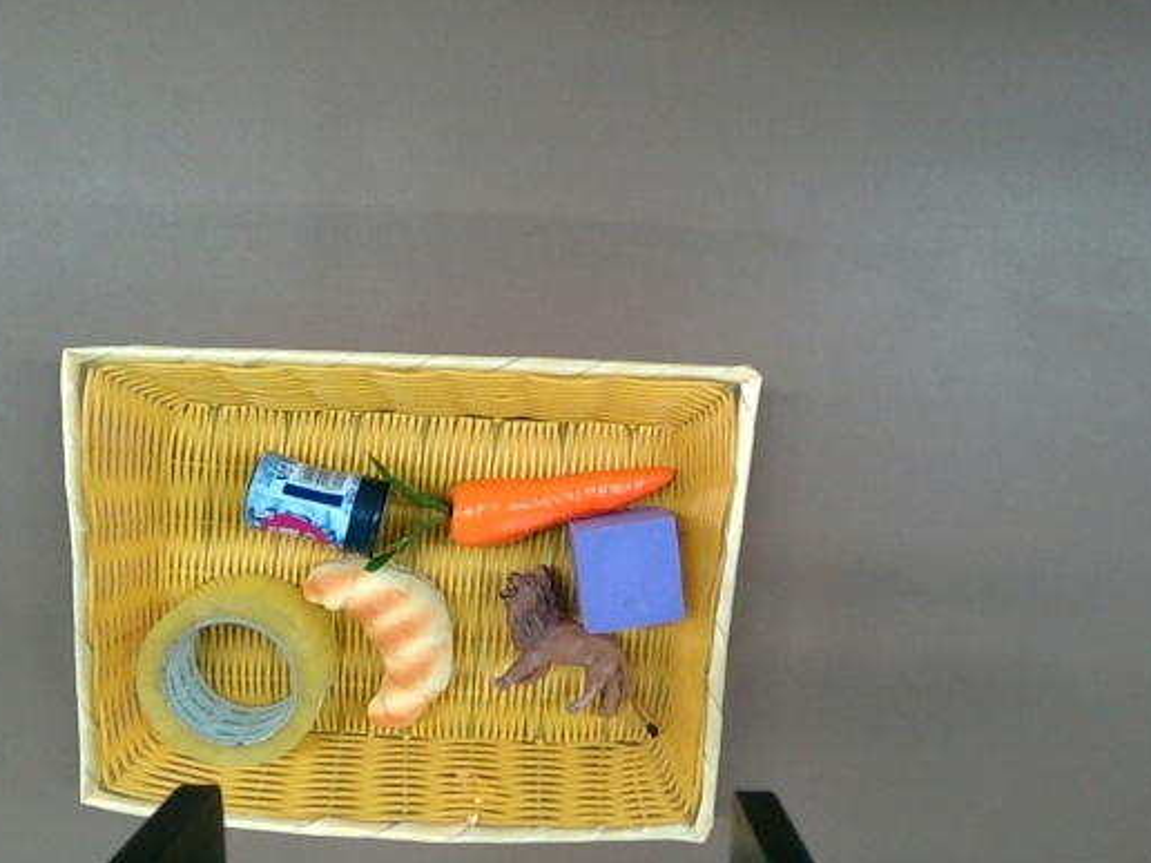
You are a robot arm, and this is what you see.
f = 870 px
If the basket at (168, 427) were pushed to the right in the image, would it end up nearer the photo's centre? Return JSON.
Answer:
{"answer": "yes"}
If the camera pans steadily, which direction, left or right, keeps the tape in view the longest? Return JSON.
Answer:
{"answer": "left"}
Want the basket at (168, 427) closer to the image centre? Push it from which side, right or left? Return JSON.
Answer:
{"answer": "left"}
If each were laid down on its own shelf, which would need the shorter shelf, the basket at (168, 427) or the tape? Return JSON.
Answer:
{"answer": "the tape"}
